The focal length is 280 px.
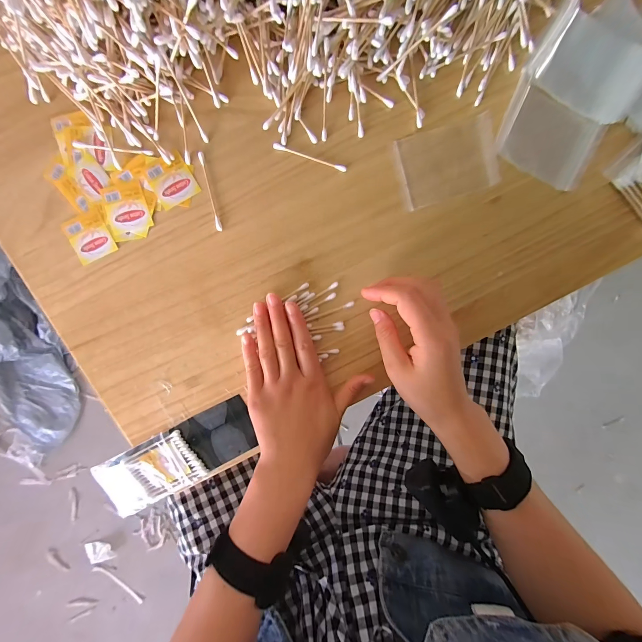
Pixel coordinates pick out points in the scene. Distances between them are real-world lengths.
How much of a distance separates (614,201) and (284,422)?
402 mm

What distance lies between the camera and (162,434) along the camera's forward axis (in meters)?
0.296

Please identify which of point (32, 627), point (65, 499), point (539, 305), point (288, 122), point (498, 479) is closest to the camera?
point (498, 479)

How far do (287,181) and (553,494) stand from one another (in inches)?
55.40

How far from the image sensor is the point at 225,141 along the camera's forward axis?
26.2 centimetres

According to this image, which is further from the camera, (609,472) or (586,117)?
(609,472)

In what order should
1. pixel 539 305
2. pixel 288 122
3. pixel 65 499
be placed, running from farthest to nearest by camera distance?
pixel 65 499
pixel 539 305
pixel 288 122

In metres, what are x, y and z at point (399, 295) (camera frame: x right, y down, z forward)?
(0.064, -0.021, 0.232)

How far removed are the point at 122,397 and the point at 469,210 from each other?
40.0cm

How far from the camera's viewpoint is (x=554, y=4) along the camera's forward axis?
261 mm

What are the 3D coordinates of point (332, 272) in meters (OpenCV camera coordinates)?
(0.011, -0.048, 0.284)

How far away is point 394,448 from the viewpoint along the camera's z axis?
1.146 feet

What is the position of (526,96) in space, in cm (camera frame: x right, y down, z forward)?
(19.2, -20.9, 26.4)

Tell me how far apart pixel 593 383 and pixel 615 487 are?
444mm

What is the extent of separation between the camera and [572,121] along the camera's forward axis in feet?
0.893

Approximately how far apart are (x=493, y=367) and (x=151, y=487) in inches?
15.81

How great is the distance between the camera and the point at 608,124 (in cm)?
27.3

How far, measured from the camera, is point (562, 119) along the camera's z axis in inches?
10.66

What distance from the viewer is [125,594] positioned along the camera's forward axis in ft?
2.906

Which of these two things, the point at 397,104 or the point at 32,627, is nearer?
the point at 397,104

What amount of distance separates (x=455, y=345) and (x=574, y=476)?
1.249 meters

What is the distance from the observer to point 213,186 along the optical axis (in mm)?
267

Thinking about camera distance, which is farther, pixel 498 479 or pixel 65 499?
pixel 65 499
